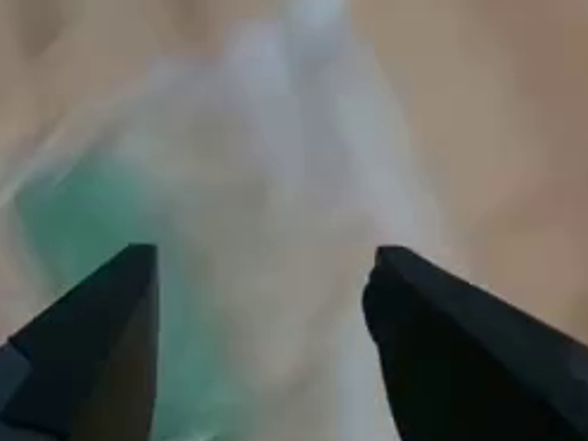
Checking: how far is the green roll located at (79,219) from my camera right now? Use a full sentence.
=> The distance from the camera to the green roll located at (79,219) is 29 cm.
Checking: how far is the spot at pixel (385,271) from the spot at pixel (55,337)? Use a full sentence.
=> Going straight from the spot at pixel (385,271) to the spot at pixel (55,337) covers 4 cm.
If I drew a straight line from the green roll located at (79,219) to the spot at pixel (378,131), how long would it be? Use a full sentence.
=> Measured point to point, the green roll located at (79,219) and the spot at pixel (378,131) are 13 cm apart.
What is the distance between the camera and the spot at pixel (311,62)? Use a full sentence.
=> From where the picture was taken, the spot at pixel (311,62) is about 24 cm away.
